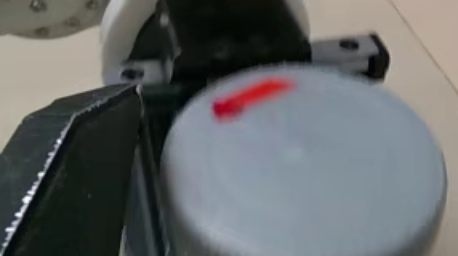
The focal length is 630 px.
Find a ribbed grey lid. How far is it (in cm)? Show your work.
Position in the image: (306, 194)
Opposite edges: (168, 198), (444, 173)
Apparent span = √((444 − 168)² + (198 − 173)²) = 277 px
True span ≈ 4.6 cm
Distance = focal length × true span / apparent span = 630 × 4.6 / 277 = 10.5 cm
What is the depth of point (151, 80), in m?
0.160
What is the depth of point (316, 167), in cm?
10.5
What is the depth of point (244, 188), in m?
0.101
